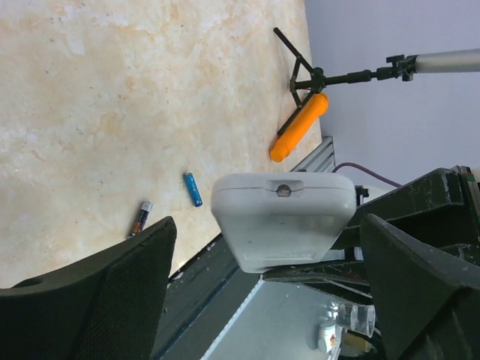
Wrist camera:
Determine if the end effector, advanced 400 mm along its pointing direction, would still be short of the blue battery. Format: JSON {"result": false}
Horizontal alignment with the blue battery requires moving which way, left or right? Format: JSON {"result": "left"}
